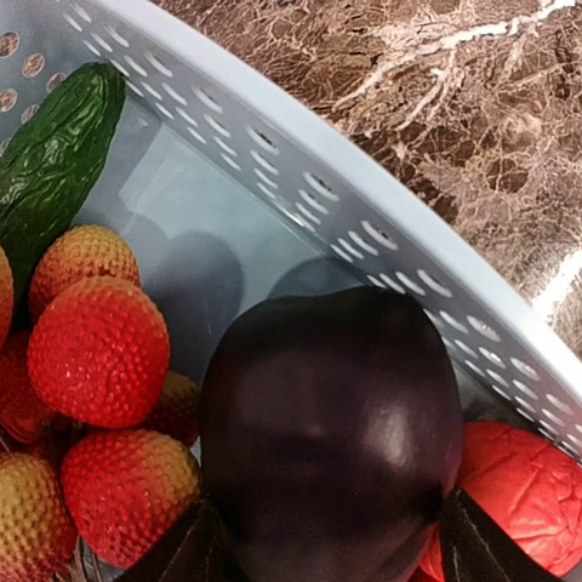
A person stands across from the camera looking straight at it. To that person, is the green cucumber on the right or left side of the dark purple eggplant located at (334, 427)?

right

To approach the green cucumber from its side facing away from the gripper, should you come in from the right or left, in the camera's view?

left

If the screen darkens row by row starting at the top, which of the dark purple eggplant or the green cucumber goes dark first?

the green cucumber

